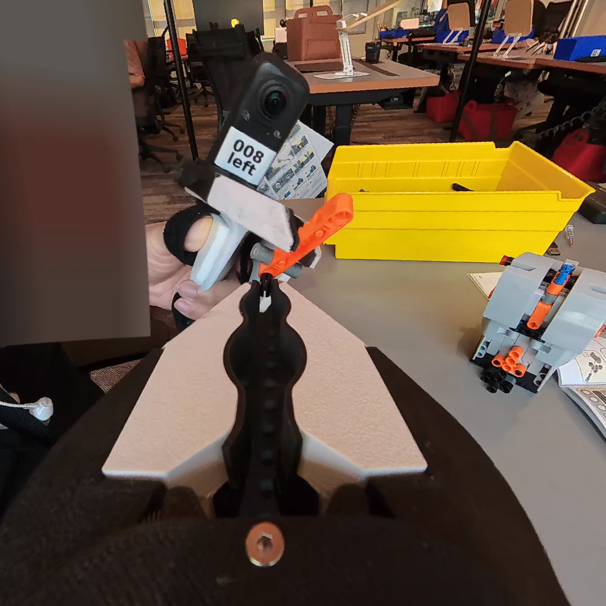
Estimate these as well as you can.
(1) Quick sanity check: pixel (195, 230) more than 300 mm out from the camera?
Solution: Nope.
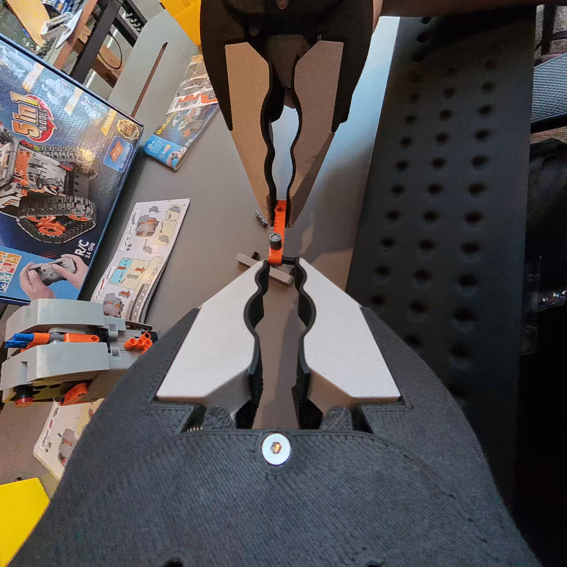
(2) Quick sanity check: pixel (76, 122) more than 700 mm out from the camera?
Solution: Nope.
